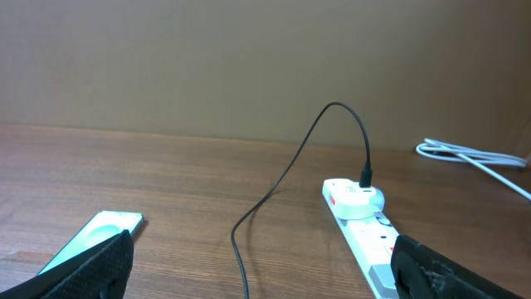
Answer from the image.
Q: Would you say the phone is less than 600 mm from the gripper's fingertips?
A. No B. Yes
A: B. Yes
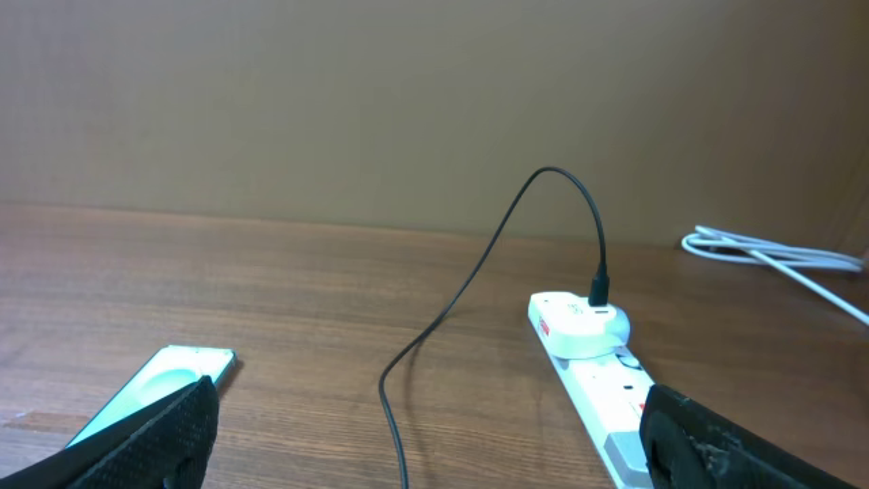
Q: Would you say the phone is less than 600 mm from the gripper's fingertips?
A. Yes B. No
A: A. Yes
